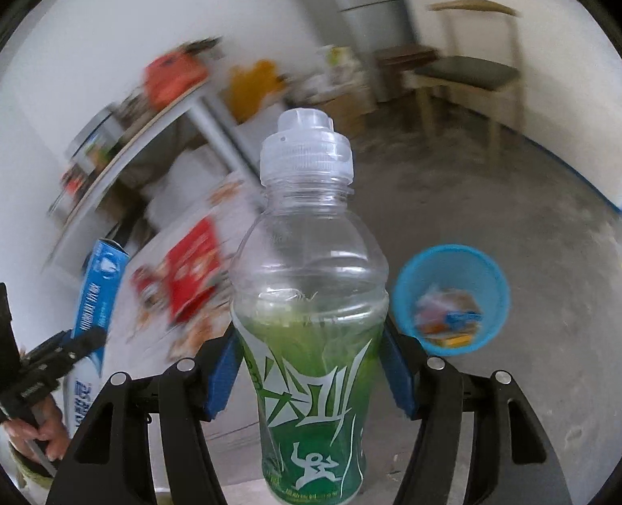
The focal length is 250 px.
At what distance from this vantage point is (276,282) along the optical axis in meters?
0.087

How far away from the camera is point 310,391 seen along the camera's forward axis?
85mm

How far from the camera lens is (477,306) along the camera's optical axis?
49.0 centimetres

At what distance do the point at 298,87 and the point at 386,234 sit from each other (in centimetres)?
113.5

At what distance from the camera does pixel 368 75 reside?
1.296 meters

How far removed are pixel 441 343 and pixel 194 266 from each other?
521mm

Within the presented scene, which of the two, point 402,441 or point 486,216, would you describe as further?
point 486,216

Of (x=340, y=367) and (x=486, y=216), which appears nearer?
(x=340, y=367)

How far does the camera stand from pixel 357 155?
3.989ft

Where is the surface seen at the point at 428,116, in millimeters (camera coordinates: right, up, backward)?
(522, 605, -892)

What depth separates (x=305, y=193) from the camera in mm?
92

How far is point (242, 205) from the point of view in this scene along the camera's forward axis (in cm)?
47.3

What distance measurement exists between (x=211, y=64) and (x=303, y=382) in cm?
207.0

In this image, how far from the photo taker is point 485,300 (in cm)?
46.2

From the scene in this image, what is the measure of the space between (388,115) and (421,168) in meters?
0.610

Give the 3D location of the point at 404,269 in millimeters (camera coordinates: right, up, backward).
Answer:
(207, -38, -519)
